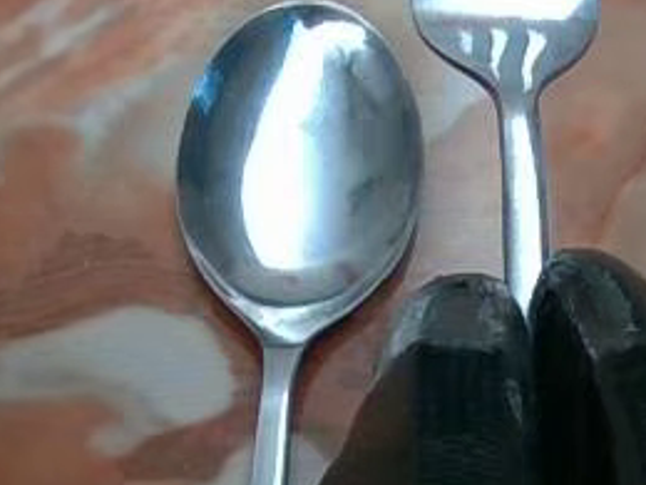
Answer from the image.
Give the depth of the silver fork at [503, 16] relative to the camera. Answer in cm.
13.1 centimetres.
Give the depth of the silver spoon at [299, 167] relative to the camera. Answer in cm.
15.9 centimetres.
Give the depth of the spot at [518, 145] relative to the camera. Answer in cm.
13.0 centimetres.
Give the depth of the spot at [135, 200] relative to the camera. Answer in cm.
18.1 centimetres.
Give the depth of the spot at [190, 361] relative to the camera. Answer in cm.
16.3 centimetres.
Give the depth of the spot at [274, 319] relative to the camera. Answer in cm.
15.7 centimetres.
